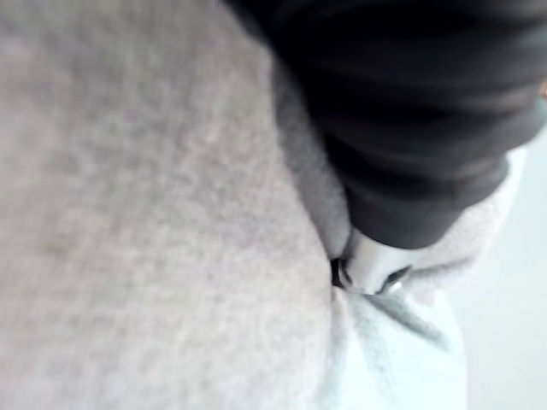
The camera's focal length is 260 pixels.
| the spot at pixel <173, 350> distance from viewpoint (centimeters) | 5 |
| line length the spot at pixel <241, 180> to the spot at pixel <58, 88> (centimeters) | 3 |
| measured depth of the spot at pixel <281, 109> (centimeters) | 6 |
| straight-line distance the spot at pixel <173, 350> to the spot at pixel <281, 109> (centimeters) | 6 |
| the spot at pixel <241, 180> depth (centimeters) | 6 |
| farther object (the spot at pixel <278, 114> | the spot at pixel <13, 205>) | spot at pixel <278, 114> |
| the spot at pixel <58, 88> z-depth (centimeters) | 4 |
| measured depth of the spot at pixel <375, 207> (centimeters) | 7 |
